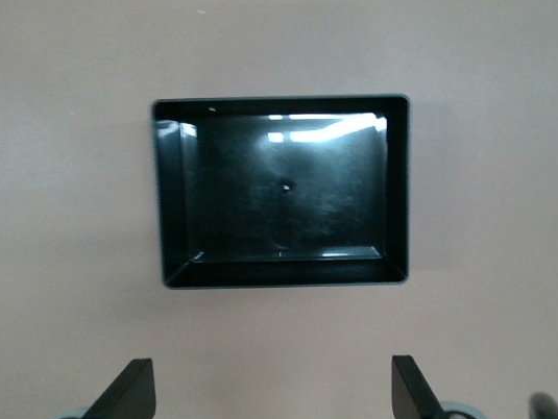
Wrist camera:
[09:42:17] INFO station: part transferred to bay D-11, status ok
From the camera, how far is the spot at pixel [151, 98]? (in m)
0.604 m
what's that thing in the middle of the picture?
a black rectangular plastic tray
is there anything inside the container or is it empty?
it's empty
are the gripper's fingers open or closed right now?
open
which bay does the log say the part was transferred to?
D-11
